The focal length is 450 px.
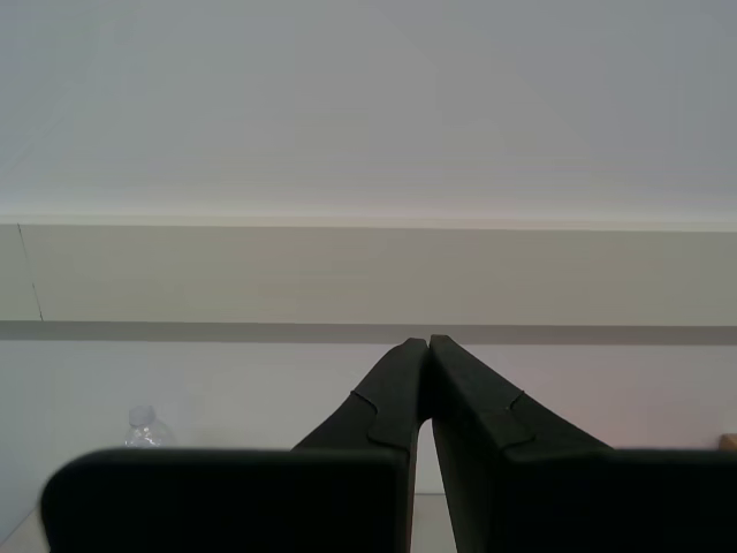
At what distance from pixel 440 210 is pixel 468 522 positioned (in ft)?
1.380

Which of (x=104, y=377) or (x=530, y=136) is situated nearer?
(x=530, y=136)

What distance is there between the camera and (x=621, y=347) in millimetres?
515

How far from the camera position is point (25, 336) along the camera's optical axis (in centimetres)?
52.6

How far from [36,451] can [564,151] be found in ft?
2.421

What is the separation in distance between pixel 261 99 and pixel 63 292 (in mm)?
301

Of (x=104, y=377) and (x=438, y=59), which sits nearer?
(x=438, y=59)

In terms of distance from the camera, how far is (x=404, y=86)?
0.433m

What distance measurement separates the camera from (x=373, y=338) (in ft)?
1.704

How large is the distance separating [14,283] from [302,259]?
31.7 cm

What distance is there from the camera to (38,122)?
0.445 m

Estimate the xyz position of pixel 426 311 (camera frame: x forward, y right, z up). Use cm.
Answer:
(49.4, 5.3, -3.4)

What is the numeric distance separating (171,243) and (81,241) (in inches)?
3.74

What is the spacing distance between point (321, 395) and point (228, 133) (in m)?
0.314

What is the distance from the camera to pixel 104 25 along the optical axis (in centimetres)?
41.5

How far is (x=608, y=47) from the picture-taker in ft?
1.380

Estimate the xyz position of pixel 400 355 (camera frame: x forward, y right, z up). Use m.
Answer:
(0.091, 0.004, -0.015)

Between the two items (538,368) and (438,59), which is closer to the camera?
(438,59)

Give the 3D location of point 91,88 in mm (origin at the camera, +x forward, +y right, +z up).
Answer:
(434, -278, 187)

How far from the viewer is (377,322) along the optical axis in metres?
0.498

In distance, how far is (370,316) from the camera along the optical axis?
1.628 ft
